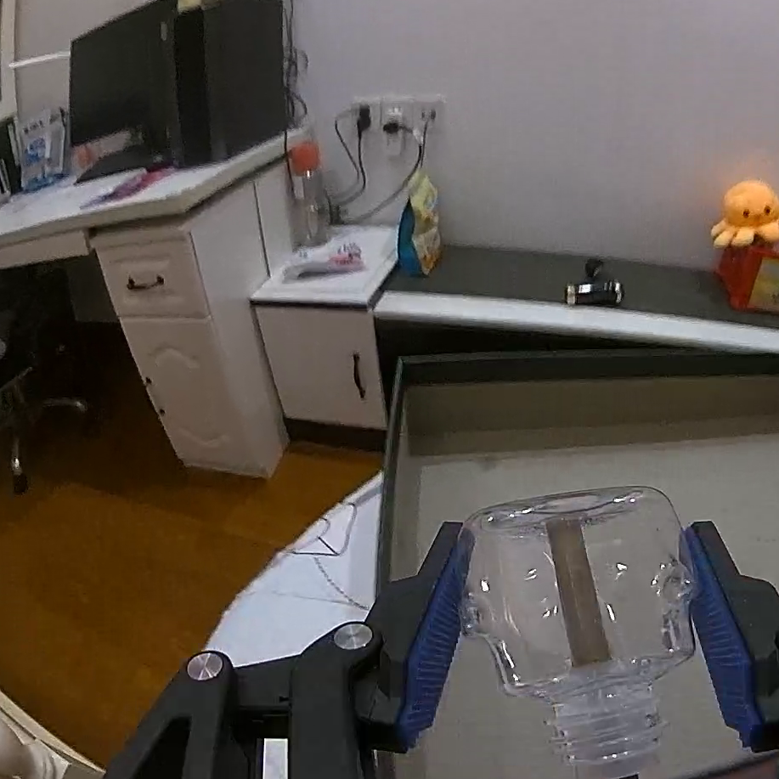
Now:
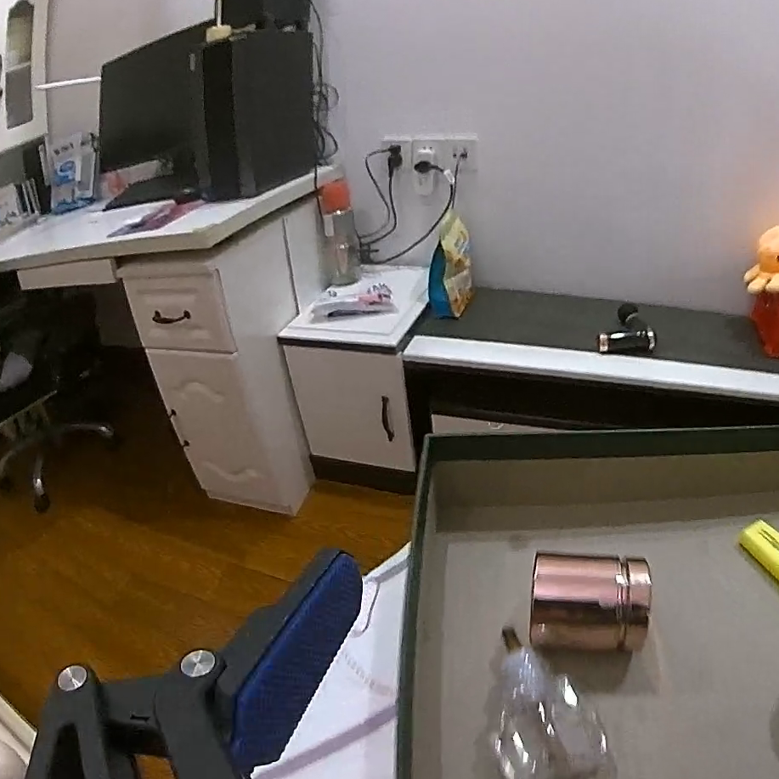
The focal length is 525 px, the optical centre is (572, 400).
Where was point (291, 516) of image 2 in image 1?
[266, 479]
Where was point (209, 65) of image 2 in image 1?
[180, 34]
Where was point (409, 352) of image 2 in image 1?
[380, 308]
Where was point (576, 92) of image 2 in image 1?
[544, 52]
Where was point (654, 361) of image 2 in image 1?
[621, 313]
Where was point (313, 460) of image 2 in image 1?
[287, 422]
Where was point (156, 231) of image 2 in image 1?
[129, 199]
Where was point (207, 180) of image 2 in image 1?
[178, 147]
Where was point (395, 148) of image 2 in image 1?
[364, 110]
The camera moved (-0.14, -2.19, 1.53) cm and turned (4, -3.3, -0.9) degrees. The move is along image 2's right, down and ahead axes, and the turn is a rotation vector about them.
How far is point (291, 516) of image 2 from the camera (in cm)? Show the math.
Same point in image 1: (266, 479)
Lens distortion: too large to triangulate
Estimated depth ≈ 113.3 cm
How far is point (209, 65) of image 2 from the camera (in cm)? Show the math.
Same point in image 1: (180, 34)
Lens distortion: too large to triangulate
Estimated depth ≈ 69.5 cm
